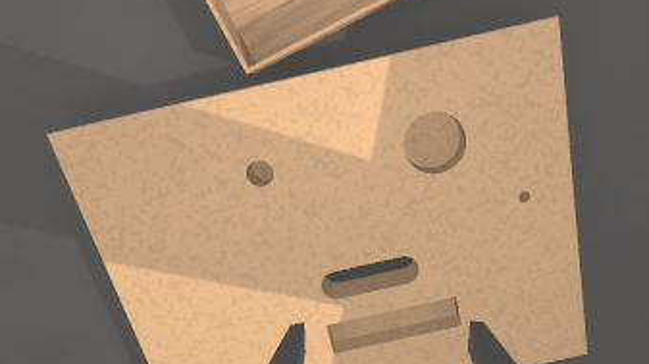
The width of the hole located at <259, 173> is 12 millimeters.
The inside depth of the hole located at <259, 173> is 12 millimeters.
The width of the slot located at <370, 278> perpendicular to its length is 15 millimeters.
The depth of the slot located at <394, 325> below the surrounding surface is 10 millimeters.
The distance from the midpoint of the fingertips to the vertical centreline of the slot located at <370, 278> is 4 millimeters.
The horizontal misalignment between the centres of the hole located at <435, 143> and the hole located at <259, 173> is 77 millimeters.
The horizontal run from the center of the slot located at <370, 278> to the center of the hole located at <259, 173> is 71 millimeters.
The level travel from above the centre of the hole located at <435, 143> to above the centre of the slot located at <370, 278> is 70 millimeters.
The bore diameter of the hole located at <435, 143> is 28 millimeters.
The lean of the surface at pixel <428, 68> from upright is 90 degrees.
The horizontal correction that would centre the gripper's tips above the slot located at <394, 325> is 27 millimeters.
